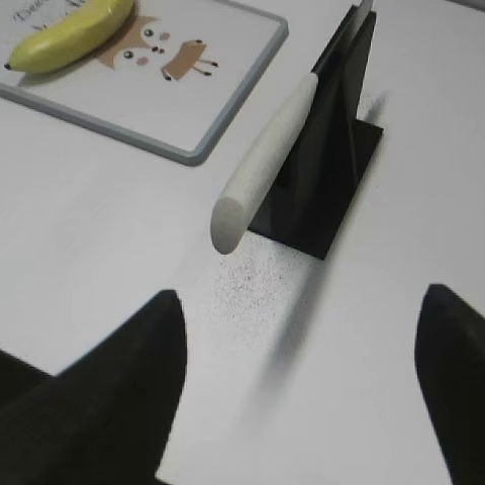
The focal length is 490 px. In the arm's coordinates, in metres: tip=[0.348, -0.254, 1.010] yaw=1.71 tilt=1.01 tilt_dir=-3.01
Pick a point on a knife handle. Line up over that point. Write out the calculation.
Knife handle: at (246, 189)
Spot straight below the gripper: (295, 467)
Error right in the image ≈ -0.026 m
Error up in the image ≈ 0.108 m
Image right, in the arm's axes = (cos(yaw), sin(yaw)) = (cos(1.71), sin(1.71)) = (-0.139, 0.990)
Image up, in the arm's axes = (-sin(yaw), cos(yaw)) = (-0.990, -0.139)
Move = error right × image right + error up × image up = -0.026 × (-0.139, 0.990) + 0.108 × (-0.990, -0.139) = (-0.103, -0.041) m
Goal = tip + move = (0.348, -0.254) + (-0.103, -0.041) = (0.245, -0.295) m
Distance to move = √((-0.103)² + (-0.041)²) = 0.111 m
Lined up before moving (within 0.02 m)? 0.111 ≥ 0.02, so no
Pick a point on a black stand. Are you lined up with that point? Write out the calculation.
Black stand: at (302, 211)
Spot straight below the gripper: (295, 467)
Error right in the image ≈ 0.005 m
Error up in the image ≈ 0.182 m
Image right, in the arm's axes = (cos(yaw), sin(yaw)) = (cos(1.71), sin(1.71)) = (-0.139, 0.990)
Image up, in the arm's axes = (-sin(yaw), cos(yaw)) = (-0.990, -0.139)
Move = error right × image right + error up × image up = 0.005 × (-0.139, 0.990) + 0.182 × (-0.990, -0.139) = (-0.181, -0.020) m
Goal = tip + move = (0.348, -0.254) + (-0.181, -0.020) = (0.167, -0.274) m
Distance to move = √((-0.181)² + (-0.020)²) = 0.182 m
Lined up (within 0.02 m)? 0.182 ≥ 0.02, so no
